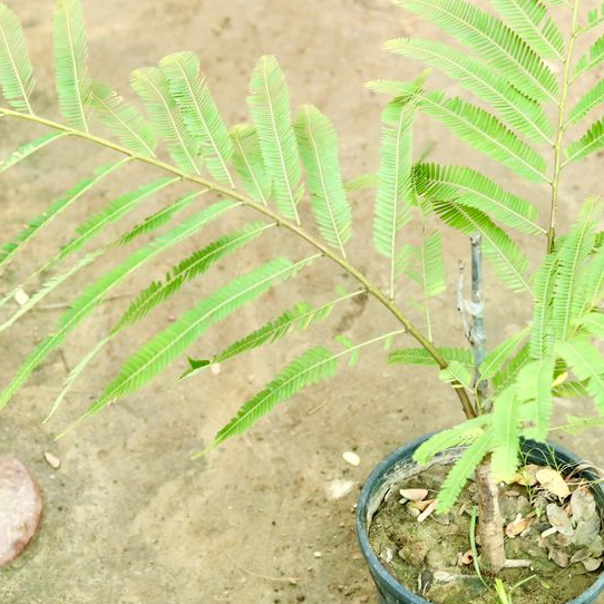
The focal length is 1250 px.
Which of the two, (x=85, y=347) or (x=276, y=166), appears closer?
(x=276, y=166)

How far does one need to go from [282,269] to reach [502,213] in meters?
0.44

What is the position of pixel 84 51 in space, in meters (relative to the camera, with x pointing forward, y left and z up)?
(2.15, 0.38, 0.43)

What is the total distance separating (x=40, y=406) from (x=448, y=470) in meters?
1.27

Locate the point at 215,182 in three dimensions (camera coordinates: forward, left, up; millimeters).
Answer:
(2209, 153, 212)

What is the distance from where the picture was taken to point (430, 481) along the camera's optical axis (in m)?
2.67

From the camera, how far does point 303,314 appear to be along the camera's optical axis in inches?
84.9

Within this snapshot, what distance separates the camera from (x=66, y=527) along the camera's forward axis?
10.3 ft

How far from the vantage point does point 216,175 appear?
2.16m

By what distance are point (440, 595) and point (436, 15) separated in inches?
44.8

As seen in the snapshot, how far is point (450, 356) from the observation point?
2.37 meters

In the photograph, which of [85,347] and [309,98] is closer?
[85,347]

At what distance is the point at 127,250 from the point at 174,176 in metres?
1.74

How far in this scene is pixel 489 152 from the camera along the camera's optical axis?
224 centimetres

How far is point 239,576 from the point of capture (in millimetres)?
3046

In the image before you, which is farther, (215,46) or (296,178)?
(215,46)

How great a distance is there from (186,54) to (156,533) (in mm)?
1470

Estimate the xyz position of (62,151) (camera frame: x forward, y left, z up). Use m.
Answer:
(4.12, 0.79, 0.50)

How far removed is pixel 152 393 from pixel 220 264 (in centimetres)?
51

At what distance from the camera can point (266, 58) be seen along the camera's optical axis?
2.12 m

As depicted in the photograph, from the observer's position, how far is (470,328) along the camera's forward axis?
7.52 feet

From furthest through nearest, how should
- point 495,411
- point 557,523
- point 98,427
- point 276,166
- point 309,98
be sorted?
point 309,98, point 98,427, point 557,523, point 276,166, point 495,411

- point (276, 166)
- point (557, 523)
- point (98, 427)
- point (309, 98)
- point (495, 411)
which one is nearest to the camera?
point (495, 411)
